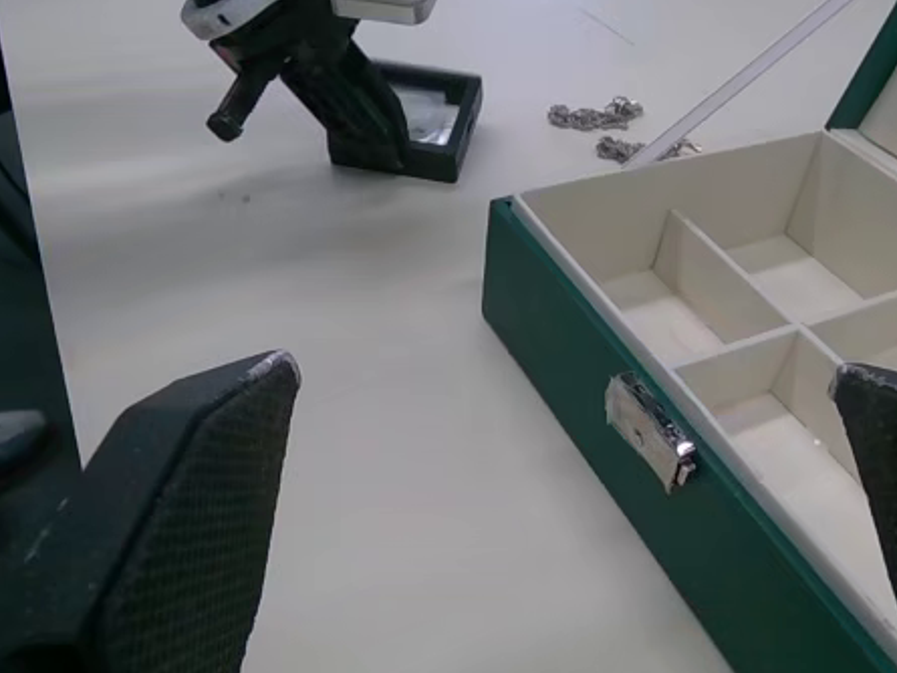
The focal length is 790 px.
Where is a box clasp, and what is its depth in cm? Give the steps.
Position in the image: (635, 412)
Edges: (609, 383), (689, 477)
Apparent span = sqrt((689 - 609)^2 + (477 - 383)^2) = 123 px
Actual span ≈ 3.7 cm
Distance from the camera = focal length * actual span / apparent span = 790 * 3.7 / 123 = 23.8 cm
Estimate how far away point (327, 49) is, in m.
0.328
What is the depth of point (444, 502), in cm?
26.2
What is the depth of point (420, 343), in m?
0.317
